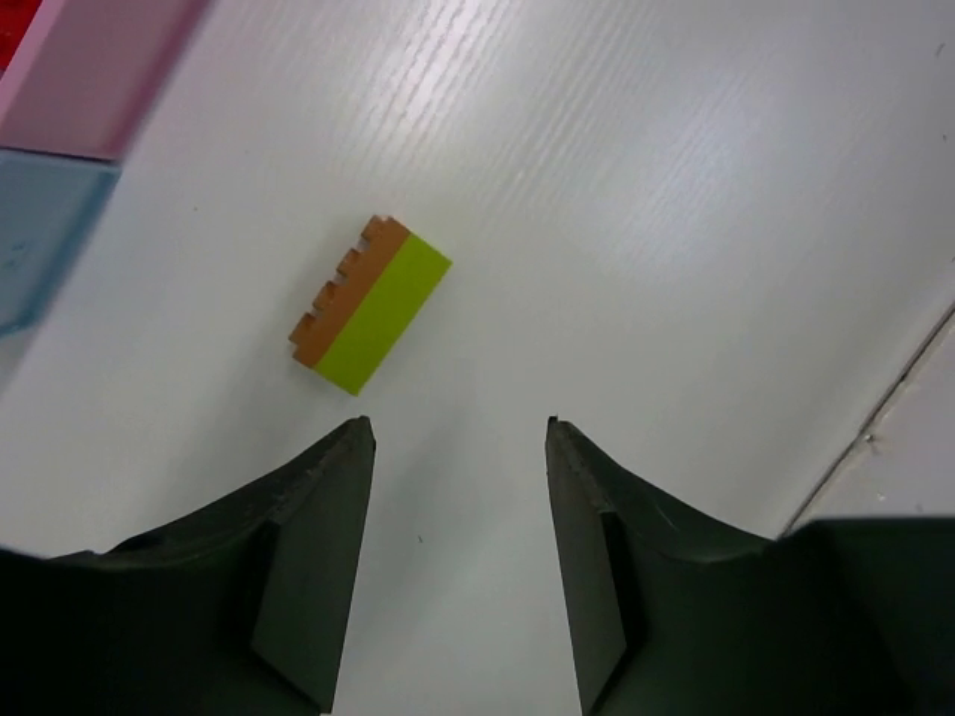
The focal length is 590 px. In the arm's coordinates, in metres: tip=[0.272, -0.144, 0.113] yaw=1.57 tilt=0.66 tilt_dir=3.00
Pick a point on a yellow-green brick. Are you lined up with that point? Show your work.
Yellow-green brick: at (415, 269)
Where the gripper would land if it went straight down: (439, 348)
Gap right in the image ≈ -0.009 m
Gap up in the image ≈ 0.036 m
Image right, in the arm's axes = (cos(yaw), sin(yaw)) = (cos(1.57), sin(1.57)) = (0.001, 1.000)
Image up, in the arm's axes = (-sin(yaw), cos(yaw)) = (-1.000, 0.001)
Move = gap right × image right + gap up × image up = -0.009 × (0.001, 1.000) + 0.036 × (-1.000, 0.001) = (-0.036, -0.009) m
Goal = tip + move = (0.272, -0.144) + (-0.036, -0.009) = (0.236, -0.153) m
Length of the move = √((-0.036)² + (-0.009)²) = 0.037 m
Lined up (within 0.02 m)? 0.037 ≥ 0.02, so no
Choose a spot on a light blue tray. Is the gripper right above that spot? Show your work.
Light blue tray: at (54, 197)
Where the gripper would land if it went straight down: (439, 348)
Gap right in the image ≈ -0.125 m
Gap up in the image ≈ 0.062 m
Image right, in the arm's axes = (cos(yaw), sin(yaw)) = (cos(1.57), sin(1.57)) = (0.001, 1.000)
Image up, in the arm's axes = (-sin(yaw), cos(yaw)) = (-1.000, 0.001)
Move = gap right × image right + gap up × image up = -0.125 × (0.001, 1.000) + 0.062 × (-1.000, 0.001) = (-0.062, -0.125) m
Goal = tip + move = (0.272, -0.144) + (-0.062, -0.125) = (0.210, -0.269) m
Length of the move = √((-0.062)² + (-0.125)²) = 0.140 m
Lined up (within 0.02 m)? 0.140 ≥ 0.02, so no
